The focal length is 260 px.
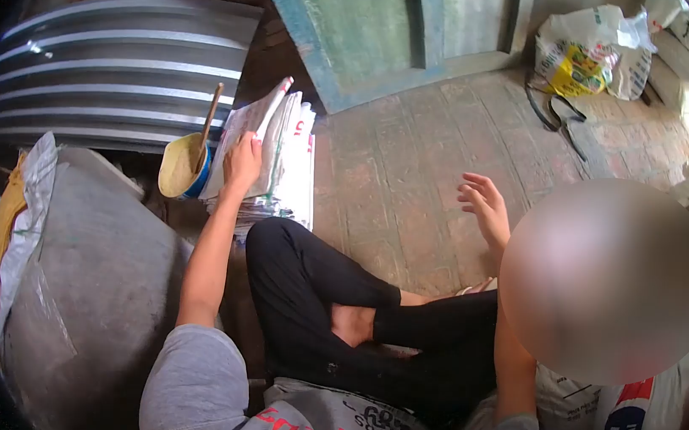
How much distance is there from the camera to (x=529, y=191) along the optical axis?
0.588m

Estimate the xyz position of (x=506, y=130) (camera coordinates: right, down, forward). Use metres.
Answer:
(0.505, -0.267, 0.668)

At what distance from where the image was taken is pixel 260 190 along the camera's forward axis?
0.575 meters

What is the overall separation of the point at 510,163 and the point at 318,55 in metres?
0.632

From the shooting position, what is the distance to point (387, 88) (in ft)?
2.571

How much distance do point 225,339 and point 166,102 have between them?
2.597ft

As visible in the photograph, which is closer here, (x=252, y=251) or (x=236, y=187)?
(x=236, y=187)

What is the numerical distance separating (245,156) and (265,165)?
12.9 cm

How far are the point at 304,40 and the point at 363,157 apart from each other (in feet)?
1.260

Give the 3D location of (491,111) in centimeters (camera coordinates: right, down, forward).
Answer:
(47.7, -34.1, 70.3)

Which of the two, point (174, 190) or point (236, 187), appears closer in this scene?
point (236, 187)

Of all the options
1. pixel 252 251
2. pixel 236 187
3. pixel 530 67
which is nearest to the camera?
pixel 236 187

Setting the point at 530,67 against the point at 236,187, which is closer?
the point at 236,187

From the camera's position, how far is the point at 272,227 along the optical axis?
52.7 cm

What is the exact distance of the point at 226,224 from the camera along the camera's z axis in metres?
0.425

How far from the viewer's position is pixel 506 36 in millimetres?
607

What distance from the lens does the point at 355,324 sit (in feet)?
1.705

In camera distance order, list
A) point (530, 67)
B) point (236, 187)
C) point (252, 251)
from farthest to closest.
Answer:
point (530, 67)
point (252, 251)
point (236, 187)

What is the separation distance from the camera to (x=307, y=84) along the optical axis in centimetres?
84.6

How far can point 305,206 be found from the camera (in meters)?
0.731

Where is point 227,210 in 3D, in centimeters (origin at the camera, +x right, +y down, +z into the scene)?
(-20.8, -0.7, 43.0)

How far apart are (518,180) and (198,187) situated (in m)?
0.929

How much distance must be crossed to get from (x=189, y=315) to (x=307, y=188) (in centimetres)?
50.5
